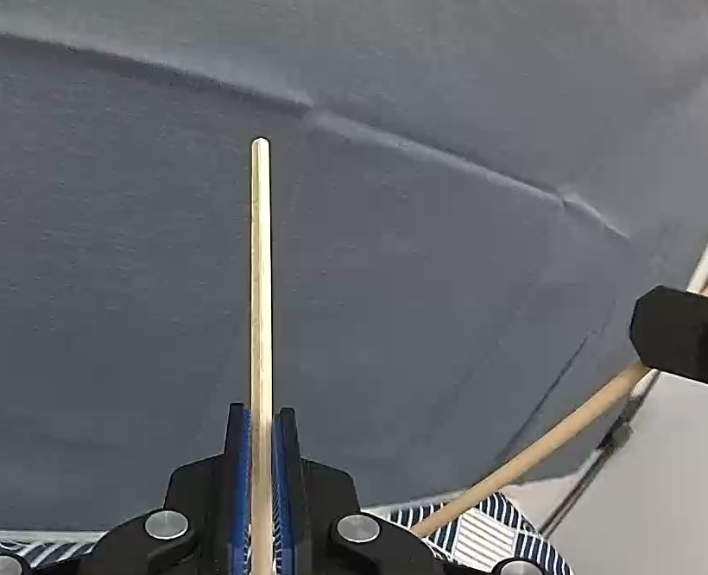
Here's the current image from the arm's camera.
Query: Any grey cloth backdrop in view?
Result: Yes
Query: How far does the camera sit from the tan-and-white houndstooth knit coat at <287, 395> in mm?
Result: Not visible
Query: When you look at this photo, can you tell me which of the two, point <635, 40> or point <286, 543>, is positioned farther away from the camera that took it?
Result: Point <635, 40>
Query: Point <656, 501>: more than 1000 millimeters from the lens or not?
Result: No
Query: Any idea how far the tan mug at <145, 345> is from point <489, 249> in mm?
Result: Not visible
